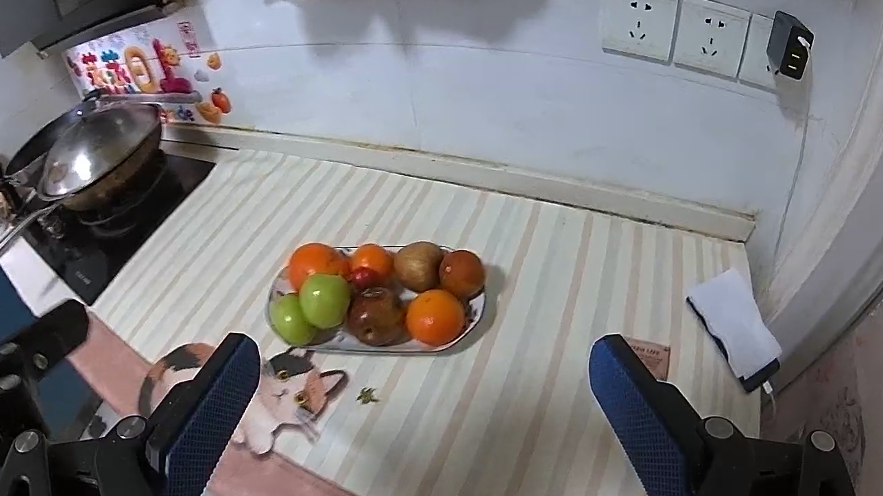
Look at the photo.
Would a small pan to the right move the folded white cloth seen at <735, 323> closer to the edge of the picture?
no

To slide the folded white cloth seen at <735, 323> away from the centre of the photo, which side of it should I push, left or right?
left

